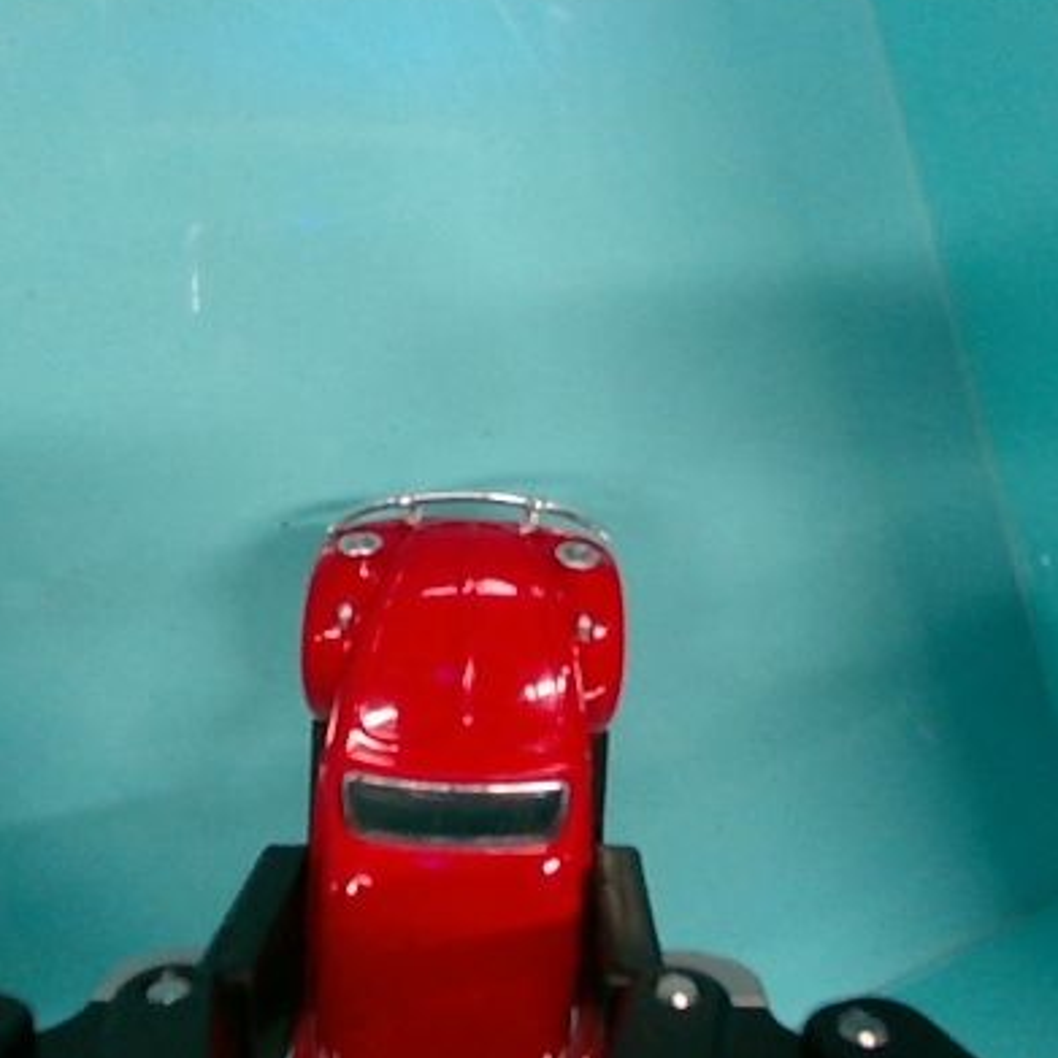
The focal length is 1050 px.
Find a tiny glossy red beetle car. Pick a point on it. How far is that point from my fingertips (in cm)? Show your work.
Where the fingertips would meet: pixel (454, 907), depth: about 16.4 cm
Tiny glossy red beetle car: pixel (466, 615), depth: about 13.9 cm
Forward = object depth - fingertip depth = 13.9 - 16.4 = -2.5 cm
Right of the fingertips: about 0.3 cm
Down from the fingertips: about -4.8 cm
Total distance = sqrt(forward^2 + right^2 + down^2) = sqrt((-2.5)^2 + 0.3^2 + (-4.8)^2) = 5.4 cm
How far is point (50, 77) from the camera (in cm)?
15.6
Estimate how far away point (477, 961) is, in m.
0.129
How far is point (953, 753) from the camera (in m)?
0.226
